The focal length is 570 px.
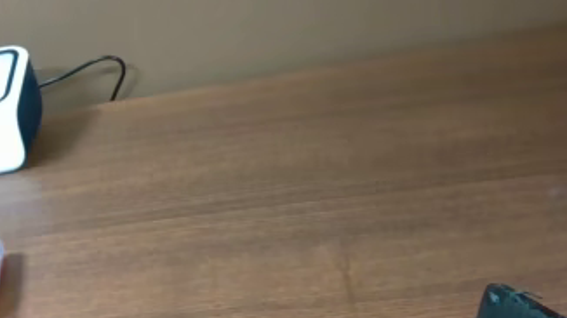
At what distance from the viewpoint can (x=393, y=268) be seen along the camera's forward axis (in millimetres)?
364

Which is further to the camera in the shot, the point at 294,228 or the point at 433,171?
the point at 433,171

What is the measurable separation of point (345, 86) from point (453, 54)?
0.12m

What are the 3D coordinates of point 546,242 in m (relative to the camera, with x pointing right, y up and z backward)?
(0.156, -0.049, -0.370)

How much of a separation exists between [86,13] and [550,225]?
0.47 metres

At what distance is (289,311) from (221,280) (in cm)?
5.1

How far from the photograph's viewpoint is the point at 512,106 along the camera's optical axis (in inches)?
20.08

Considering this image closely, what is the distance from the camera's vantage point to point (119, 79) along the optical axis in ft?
2.05

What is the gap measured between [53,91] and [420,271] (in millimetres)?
459

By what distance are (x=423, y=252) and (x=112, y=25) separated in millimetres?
404

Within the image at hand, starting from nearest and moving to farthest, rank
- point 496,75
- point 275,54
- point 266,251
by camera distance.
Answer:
point 266,251 < point 496,75 < point 275,54

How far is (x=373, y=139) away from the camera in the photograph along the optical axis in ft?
1.61

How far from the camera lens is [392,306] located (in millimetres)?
339

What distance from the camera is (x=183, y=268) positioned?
0.38m

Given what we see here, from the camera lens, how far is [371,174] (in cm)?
44.9

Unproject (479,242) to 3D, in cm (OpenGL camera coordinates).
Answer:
(11.9, -5.0, -37.6)

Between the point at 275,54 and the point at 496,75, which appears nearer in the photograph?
the point at 496,75

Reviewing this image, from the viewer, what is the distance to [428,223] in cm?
39.5

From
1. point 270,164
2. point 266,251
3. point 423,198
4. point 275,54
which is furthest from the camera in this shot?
point 275,54

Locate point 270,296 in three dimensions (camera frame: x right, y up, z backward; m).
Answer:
(-0.009, -0.082, -0.352)

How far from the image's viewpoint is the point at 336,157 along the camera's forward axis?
1.554 ft

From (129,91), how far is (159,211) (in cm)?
24.4

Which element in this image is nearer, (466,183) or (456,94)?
(466,183)
